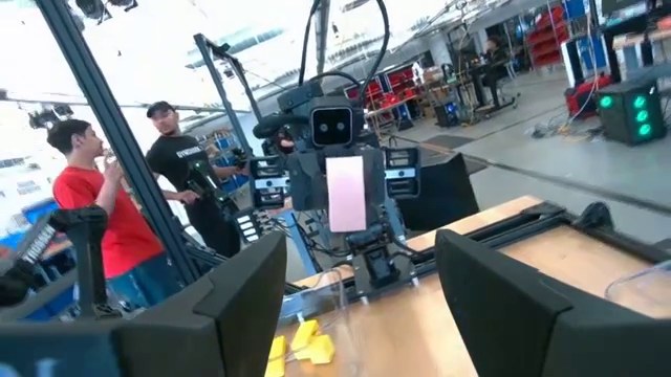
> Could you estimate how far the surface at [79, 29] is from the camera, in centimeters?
Looks like 58.8 centimeters.
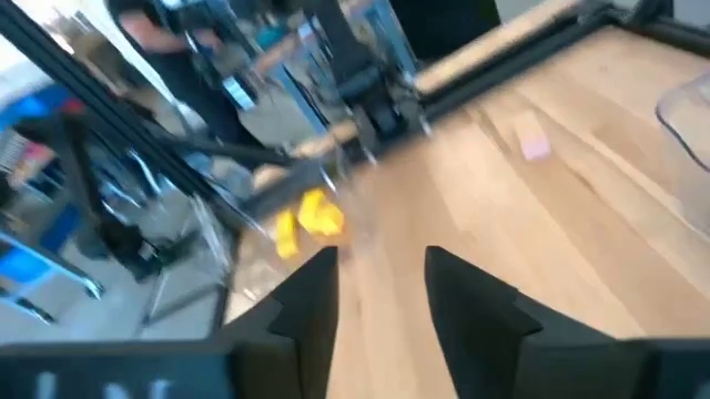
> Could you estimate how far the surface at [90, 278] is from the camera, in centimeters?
Looks like 281.7 centimeters.
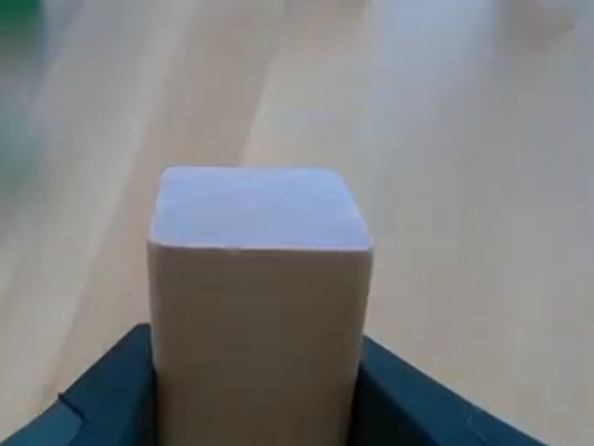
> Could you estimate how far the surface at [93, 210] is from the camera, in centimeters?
Looks like 27.8 centimeters.
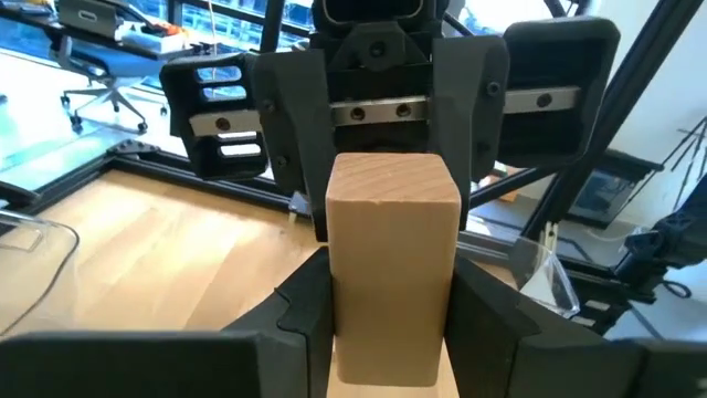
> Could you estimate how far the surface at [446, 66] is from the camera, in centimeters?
Looks like 13.9 centimeters.
